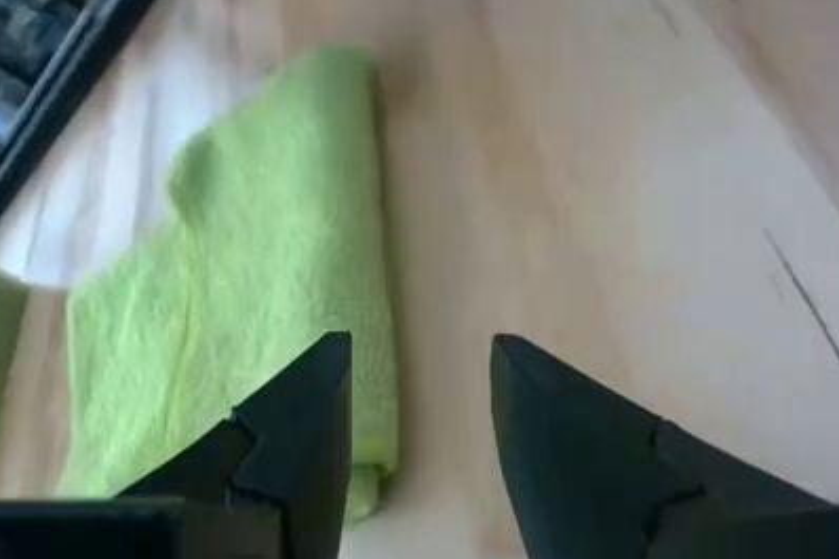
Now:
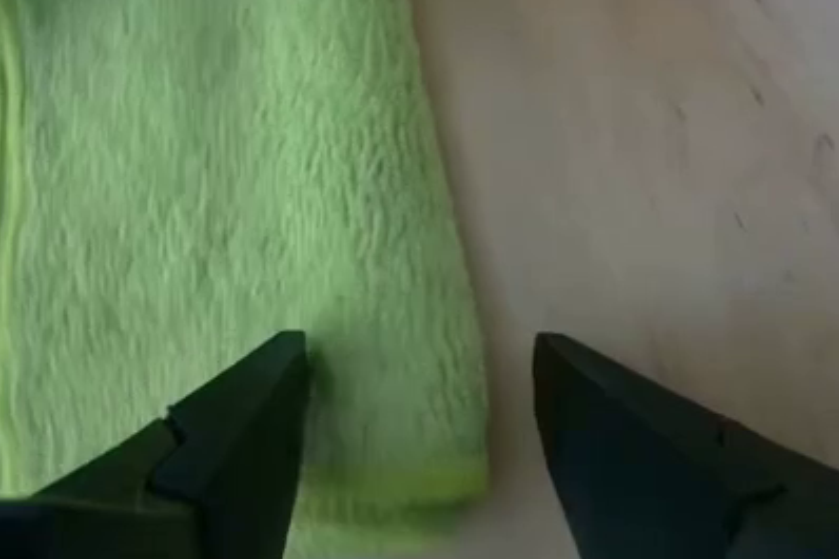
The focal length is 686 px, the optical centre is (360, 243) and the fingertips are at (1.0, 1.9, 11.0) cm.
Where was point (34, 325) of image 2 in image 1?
[190, 399]
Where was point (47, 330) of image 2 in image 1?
[196, 401]
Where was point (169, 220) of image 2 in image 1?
[250, 326]
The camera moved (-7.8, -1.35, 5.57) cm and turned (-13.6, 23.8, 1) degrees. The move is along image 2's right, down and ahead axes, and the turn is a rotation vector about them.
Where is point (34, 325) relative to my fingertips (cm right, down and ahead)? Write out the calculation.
In image 1: (190, 399)
Lens distortion: small
Without the rotation = (190, 399) rotated by (13.6, -23.8, -1) degrees = (-158, 253)
Parallax in x = -158 - 34 = -192 px
Pixels from centre = -158 - 360 = -518 px
Depth = (focal length * move right - pixels from centre * move ahead) / parallax = (686 * (-7.8) - (-518) * 5.57) / (-192) = (-5350.8 - (-2885.26)) / (-192) = -2465.54 / (-192) = 12.8 cm
Right of the camera = (x - centre x) * depth / focal length = (34 - 360) * 12.8 / 686 = -6.1 cm
Down from the camera = (y - centre y) * depth / focal length = (325 - 243) * 12.8 / 686 = 1.5 cm
Offset = (right, down, depth) - fingertips = (-6.1, 1.5, 12.8) - (1.0, 1.9, 11.0) = (-7.1, -0.4, 1.8) cm
Is that point where the fingertips would close? no
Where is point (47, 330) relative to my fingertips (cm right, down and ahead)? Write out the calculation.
In image 1: (196, 401)
Lens distortion: small
Without the rotation = (196, 401) rotated by (13.6, -23.8, -1) degrees = (-149, 255)
Parallax in x = -149 - 47 = -196 px
Pixels from centre = -149 - 360 = -509 px
Depth = (focal length * move right - pixels from centre * move ahead) / parallax = (686 * (-7.8) - (-509) * 5.57) / (-196) = (-5350.8 - (-2835.13)) / (-196) = -2515.67 / (-196) = 12.8 cm
Right of the camera = (x - centre x) * depth / focal length = (47 - 360) * 12.8 / 686 = -5.8 cm
Down from the camera = (y - centre y) * depth / focal length = (330 - 243) * 12.8 / 686 = 1.6 cm
Offset = (right, down, depth) - fingertips = (-5.8, 1.6, 12.8) - (1.0, 1.9, 11.0) = (-6.8, -0.3, 1.8) cm
Is that point where the fingertips would close? no
